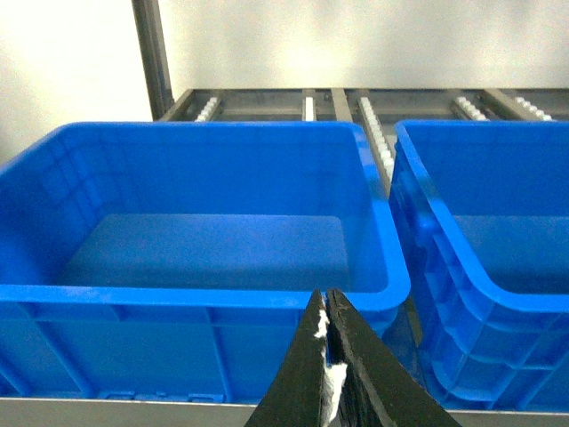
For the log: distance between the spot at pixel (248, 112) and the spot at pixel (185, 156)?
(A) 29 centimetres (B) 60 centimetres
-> (B)
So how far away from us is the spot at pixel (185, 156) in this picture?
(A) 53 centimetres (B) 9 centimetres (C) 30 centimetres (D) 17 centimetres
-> (A)
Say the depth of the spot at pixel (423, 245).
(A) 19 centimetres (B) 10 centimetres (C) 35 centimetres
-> (C)
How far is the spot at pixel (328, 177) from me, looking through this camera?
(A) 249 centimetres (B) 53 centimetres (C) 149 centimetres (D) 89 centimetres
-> (B)
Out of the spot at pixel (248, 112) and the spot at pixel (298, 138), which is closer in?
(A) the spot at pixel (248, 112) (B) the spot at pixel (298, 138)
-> (B)
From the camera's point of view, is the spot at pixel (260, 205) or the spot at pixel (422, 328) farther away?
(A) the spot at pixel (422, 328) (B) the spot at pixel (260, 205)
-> (B)
